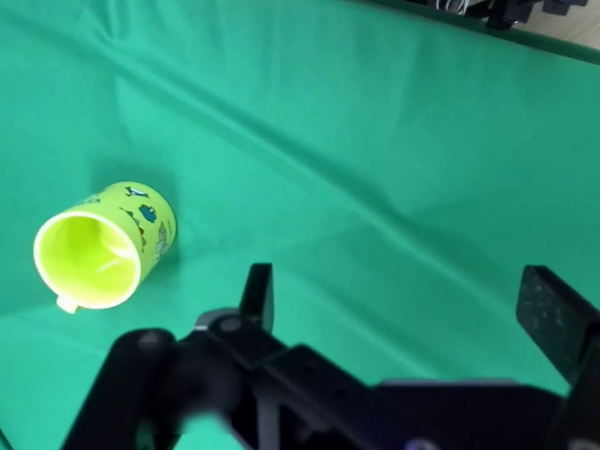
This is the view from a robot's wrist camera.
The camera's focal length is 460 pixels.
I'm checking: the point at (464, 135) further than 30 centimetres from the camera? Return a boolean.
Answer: True
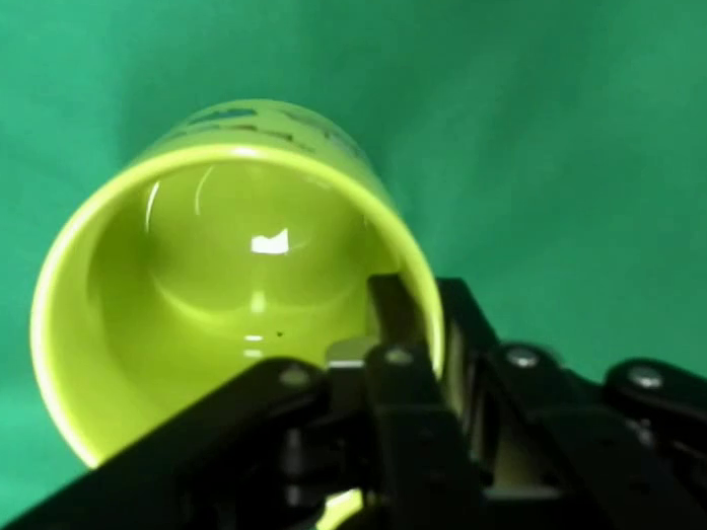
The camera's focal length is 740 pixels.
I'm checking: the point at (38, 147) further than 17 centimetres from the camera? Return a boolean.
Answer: True
